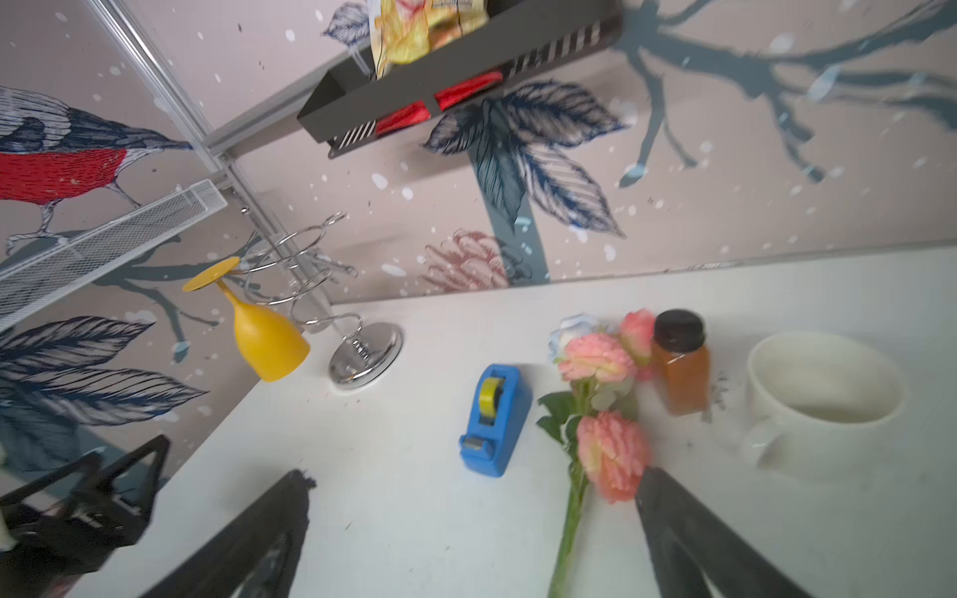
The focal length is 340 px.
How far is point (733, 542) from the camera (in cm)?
6.8
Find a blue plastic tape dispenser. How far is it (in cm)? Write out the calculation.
Location: (503, 397)
Edges: (471, 411), (521, 428)
Size in pixels = √((521 - 471)² + (428 - 411)²) = 53 px
Actual size ≈ 6.4 cm
Distance = focal length · actual size / size in pixels = 340 · 6.4 / 53 = 41.1 cm
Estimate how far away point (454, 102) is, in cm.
36.8
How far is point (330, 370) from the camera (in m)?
0.63
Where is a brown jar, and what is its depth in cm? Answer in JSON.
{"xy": [679, 352], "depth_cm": 31.0}
